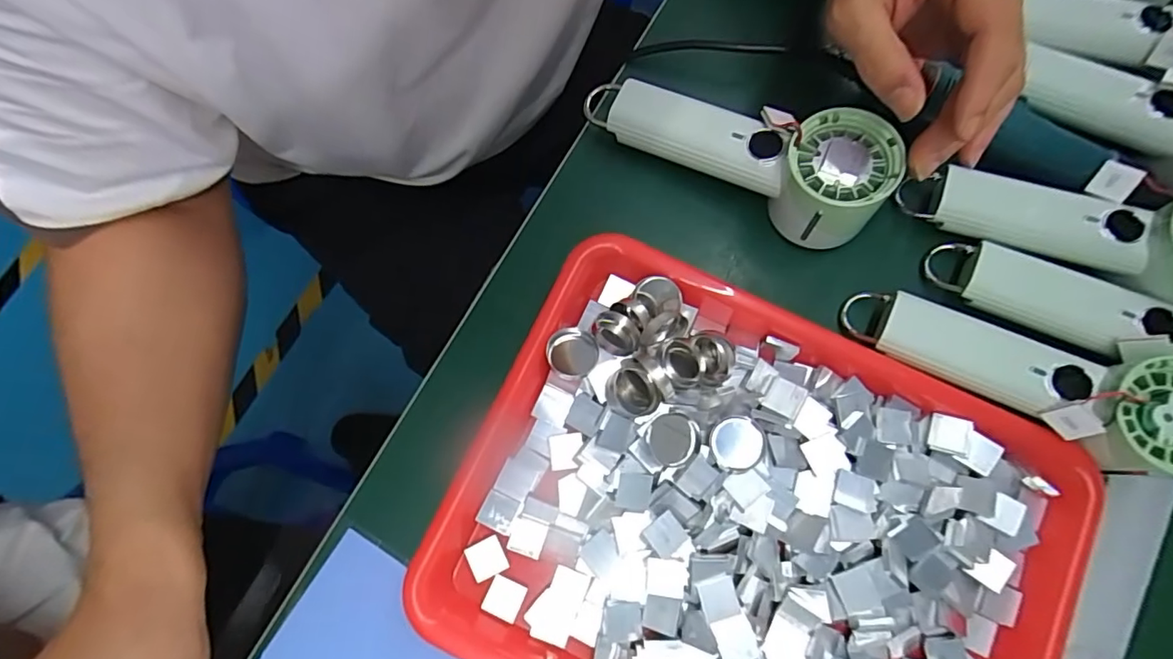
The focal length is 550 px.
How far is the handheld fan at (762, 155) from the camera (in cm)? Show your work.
Edge pixels: (586, 117), (905, 159)
Actual size ≈ 20.8 cm
Size in pixels = sqrt((905 - 586)^2 + (159 - 117)^2) = 322 px
Depth = focal length * actual size / size in pixels = 550 * 20.8 / 322 = 35.5 cm
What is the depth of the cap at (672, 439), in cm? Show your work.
Edge pixels: (672, 412), (672, 467)
Actual size ≈ 3.2 cm
Size in pixels = 467 - 412 = 55 px
Depth = focal length * actual size / size in pixels = 550 * 3.2 / 55 = 32.0 cm
